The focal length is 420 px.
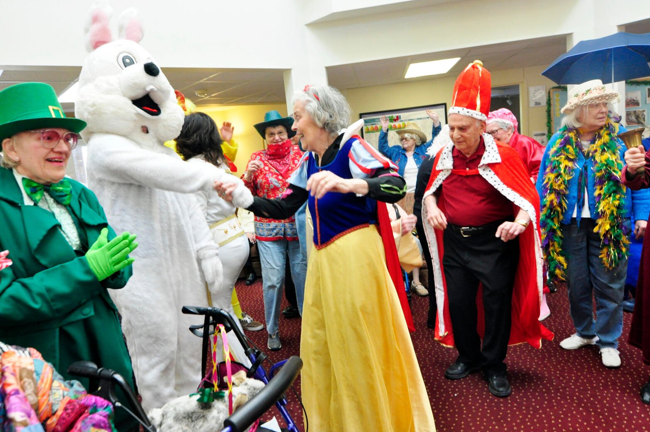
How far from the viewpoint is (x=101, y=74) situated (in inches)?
66.7

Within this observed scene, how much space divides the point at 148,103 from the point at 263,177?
1.46 m

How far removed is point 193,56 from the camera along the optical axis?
4663mm

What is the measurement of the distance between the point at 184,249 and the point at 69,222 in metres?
0.53

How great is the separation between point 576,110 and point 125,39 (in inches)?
99.8

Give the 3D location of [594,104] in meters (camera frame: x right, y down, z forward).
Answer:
(1.57, -0.65, 2.54)

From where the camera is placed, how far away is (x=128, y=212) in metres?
1.73

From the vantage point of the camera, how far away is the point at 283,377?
106 centimetres

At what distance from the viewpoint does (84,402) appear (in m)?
1.06

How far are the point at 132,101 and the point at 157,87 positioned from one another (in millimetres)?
115

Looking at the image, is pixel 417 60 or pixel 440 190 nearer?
pixel 440 190

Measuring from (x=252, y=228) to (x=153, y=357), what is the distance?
292 cm

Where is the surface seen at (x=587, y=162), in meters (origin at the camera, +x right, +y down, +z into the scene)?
(1.58, -0.32, 2.61)

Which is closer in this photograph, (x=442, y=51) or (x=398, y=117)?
(x=442, y=51)

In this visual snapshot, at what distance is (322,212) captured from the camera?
1.84m

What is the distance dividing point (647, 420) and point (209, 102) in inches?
299

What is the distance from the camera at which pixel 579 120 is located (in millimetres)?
2648

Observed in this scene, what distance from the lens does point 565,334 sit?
3.17 metres

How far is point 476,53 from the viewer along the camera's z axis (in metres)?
6.10

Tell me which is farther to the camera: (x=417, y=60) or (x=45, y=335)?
(x=417, y=60)

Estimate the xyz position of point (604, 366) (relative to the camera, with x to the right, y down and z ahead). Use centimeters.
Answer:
(173, 93, 267)

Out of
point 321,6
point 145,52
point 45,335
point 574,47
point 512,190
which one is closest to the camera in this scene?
point 45,335

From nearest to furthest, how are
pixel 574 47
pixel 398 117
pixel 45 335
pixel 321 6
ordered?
pixel 45 335 → pixel 574 47 → pixel 321 6 → pixel 398 117
